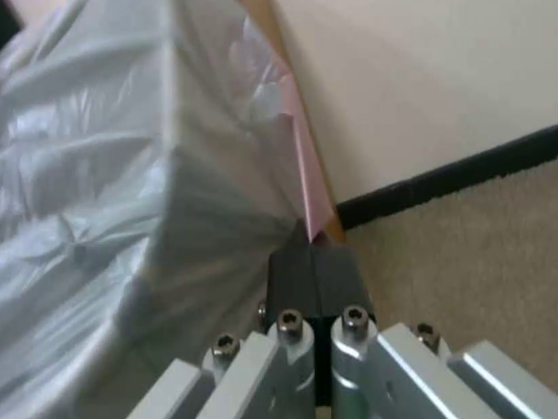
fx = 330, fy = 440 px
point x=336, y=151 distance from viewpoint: 69.7 cm
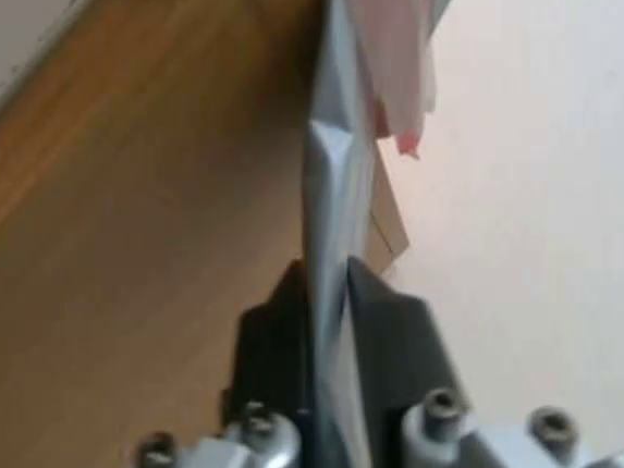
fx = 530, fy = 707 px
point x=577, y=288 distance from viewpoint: 36.8 cm
